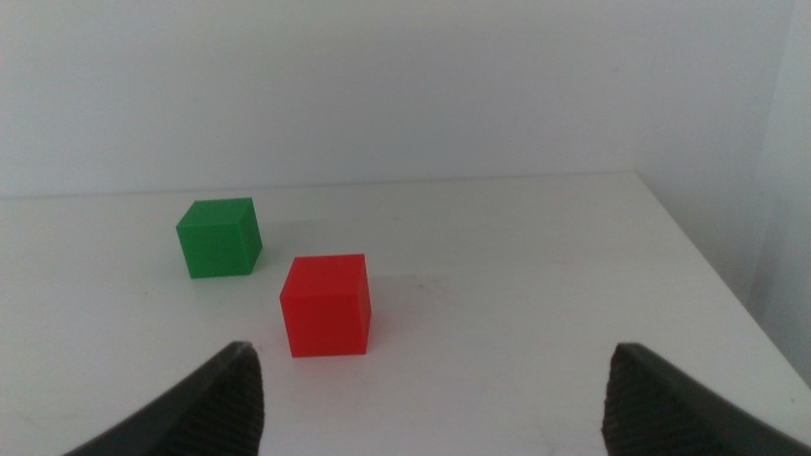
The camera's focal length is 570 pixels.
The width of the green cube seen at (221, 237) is 0.069 metres.
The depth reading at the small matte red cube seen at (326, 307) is 0.370 metres.
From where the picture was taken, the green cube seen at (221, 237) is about 0.474 metres away.
